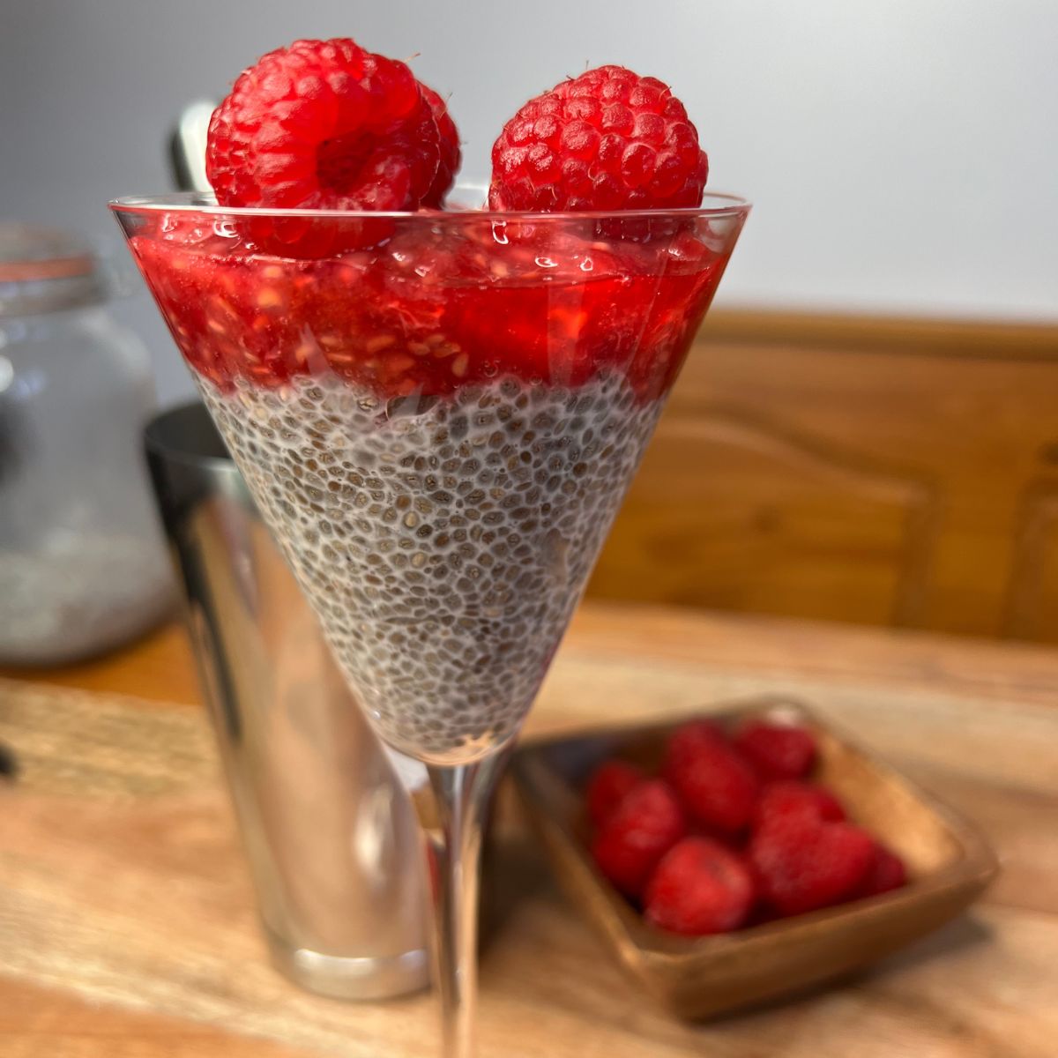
Looking through the camera, the glass rim at (429, 215) is about 19 cm away.
A string stretched from the glass rim at (429, 215) to the whole raspberry at (324, 133) would measure 2 cm.
Relative to the camera, the whole raspberry at (324, 133) sits at a depth of 19 cm.
The distance between the camera and the spot at pixel (383, 225) comes out to 19 cm.
Relative to the camera, the spot at pixel (518, 597) sits at a depth of 22 cm.
As the crow flies, the spot at pixel (452, 803) to the spot at pixel (219, 293) is 9 cm.
